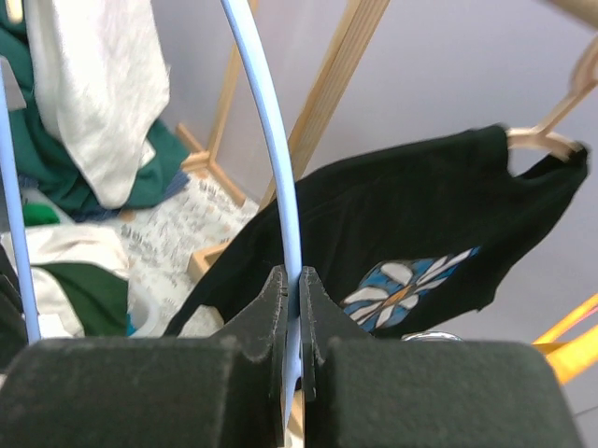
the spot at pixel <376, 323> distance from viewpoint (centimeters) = 54
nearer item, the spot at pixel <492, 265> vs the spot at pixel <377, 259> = spot at pixel <377, 259>
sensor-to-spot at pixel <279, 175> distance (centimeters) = 12
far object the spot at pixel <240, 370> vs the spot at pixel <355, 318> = spot at pixel <355, 318>
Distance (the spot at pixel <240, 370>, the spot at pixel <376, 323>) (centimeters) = 52
